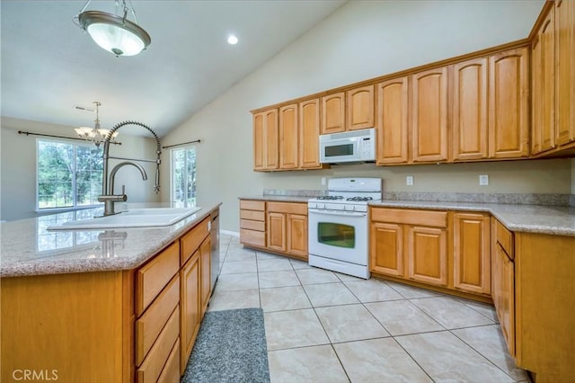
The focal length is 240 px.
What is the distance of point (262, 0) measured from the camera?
10.8 feet

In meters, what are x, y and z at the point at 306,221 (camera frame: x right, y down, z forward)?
(0.27, 0.43, 3.41)

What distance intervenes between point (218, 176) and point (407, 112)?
401 cm

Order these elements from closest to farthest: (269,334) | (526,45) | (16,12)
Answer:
(269,334)
(526,45)
(16,12)

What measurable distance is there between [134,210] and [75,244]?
119 centimetres

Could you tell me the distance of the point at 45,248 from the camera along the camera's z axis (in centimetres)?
84

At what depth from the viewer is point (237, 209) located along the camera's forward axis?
5090 millimetres

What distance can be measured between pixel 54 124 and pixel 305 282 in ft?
19.7

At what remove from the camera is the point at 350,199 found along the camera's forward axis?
3.13m

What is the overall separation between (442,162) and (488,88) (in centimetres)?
80

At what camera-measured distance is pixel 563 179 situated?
90.2 inches

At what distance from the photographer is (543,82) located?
1.94m

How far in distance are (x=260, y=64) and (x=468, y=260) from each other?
448cm

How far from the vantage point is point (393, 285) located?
2.70m

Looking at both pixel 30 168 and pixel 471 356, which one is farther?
pixel 30 168

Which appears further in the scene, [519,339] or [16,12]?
[16,12]

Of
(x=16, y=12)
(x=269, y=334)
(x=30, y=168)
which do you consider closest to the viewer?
(x=269, y=334)

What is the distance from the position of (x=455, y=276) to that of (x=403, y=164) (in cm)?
129

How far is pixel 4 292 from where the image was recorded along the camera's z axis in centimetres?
69

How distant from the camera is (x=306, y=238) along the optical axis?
3410 mm

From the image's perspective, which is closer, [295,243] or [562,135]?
[562,135]

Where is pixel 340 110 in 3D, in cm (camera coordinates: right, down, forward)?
(73, -113, 334)

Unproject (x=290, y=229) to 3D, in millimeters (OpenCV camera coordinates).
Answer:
(47, 566, 3574)
